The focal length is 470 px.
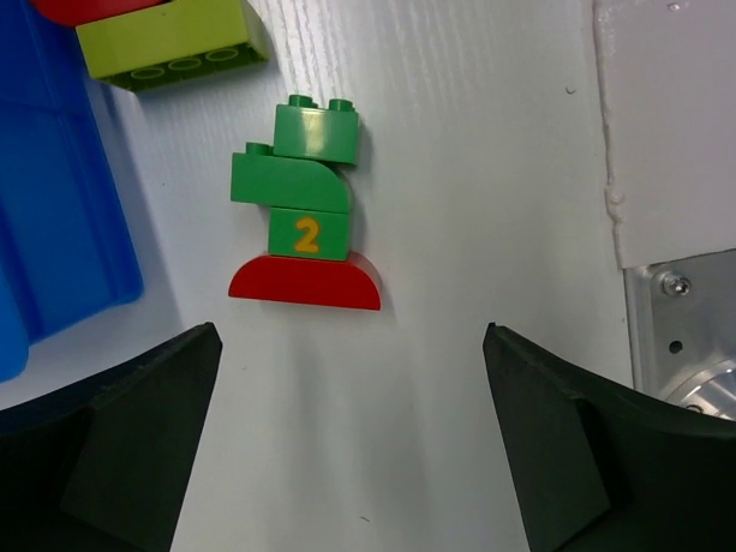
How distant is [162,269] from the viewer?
0.740 feet

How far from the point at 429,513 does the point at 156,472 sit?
0.586 feet

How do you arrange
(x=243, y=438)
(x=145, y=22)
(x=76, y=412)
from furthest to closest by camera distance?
1. (x=243, y=438)
2. (x=145, y=22)
3. (x=76, y=412)

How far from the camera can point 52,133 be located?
0.180 meters

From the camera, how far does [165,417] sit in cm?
11.3

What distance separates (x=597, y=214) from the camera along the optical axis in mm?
211

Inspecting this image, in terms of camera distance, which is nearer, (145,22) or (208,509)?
(145,22)

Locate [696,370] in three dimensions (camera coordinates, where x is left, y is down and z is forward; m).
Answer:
(-0.145, 0.041, 0.203)

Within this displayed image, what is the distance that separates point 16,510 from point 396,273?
17.0 cm

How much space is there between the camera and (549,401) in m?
0.099

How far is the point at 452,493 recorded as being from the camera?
243mm

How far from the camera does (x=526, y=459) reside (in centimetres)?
11.4

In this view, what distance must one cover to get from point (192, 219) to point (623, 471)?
7.90 inches

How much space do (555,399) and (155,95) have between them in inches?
8.05

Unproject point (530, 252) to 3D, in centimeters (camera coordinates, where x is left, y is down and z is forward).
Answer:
(-7.5, -1.1, 21.6)

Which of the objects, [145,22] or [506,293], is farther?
[506,293]

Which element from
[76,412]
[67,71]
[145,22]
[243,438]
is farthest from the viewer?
[243,438]

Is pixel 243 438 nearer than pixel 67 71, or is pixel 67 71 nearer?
pixel 67 71

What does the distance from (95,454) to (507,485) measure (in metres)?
0.212

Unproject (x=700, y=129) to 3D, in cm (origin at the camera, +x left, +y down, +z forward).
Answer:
(-14.1, -6.2, 19.6)

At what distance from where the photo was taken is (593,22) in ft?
0.638

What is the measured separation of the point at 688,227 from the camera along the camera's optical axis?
0.670 ft

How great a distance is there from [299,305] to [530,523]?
0.142 meters
